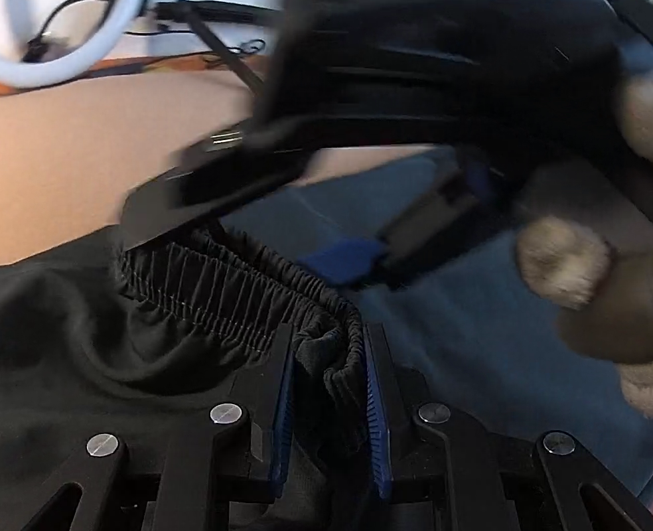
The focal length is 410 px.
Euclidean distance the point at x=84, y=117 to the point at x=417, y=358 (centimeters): 34.2
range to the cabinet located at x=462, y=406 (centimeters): no cabinet visible
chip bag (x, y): no chip bag in this image
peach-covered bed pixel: x=6, y=160
